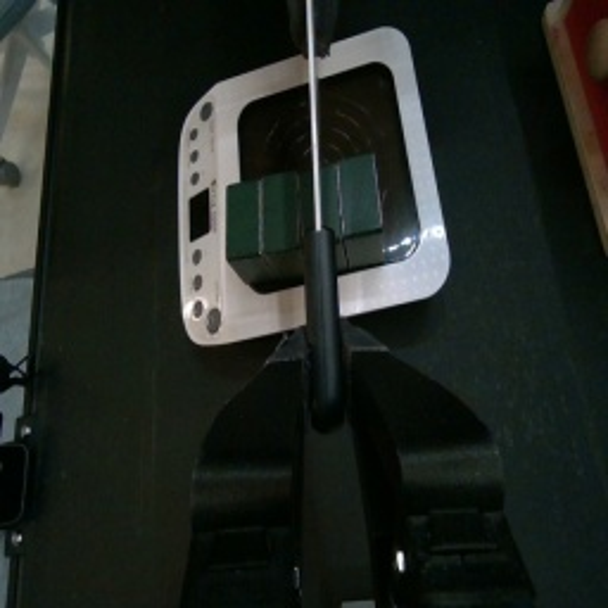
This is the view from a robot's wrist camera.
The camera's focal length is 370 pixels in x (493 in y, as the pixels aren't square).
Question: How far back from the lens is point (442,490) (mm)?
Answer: 72 mm

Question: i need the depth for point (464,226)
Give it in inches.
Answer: 10.2 in

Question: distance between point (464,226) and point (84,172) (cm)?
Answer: 33.2 cm

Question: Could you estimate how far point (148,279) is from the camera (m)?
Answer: 0.305 m

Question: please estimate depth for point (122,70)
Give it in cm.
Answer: 36.2 cm

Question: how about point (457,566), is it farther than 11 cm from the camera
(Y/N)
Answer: N

